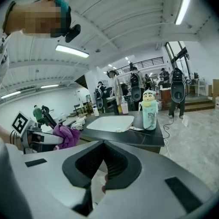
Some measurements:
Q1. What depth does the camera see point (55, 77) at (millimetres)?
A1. 2947 mm.

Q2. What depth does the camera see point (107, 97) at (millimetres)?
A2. 2939 mm.

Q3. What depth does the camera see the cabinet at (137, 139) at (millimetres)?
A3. 312 mm.

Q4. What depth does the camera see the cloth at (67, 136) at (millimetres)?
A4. 170 mm.

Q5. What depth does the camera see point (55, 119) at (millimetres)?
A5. 3653 mm.

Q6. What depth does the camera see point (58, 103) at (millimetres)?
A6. 4104 mm.

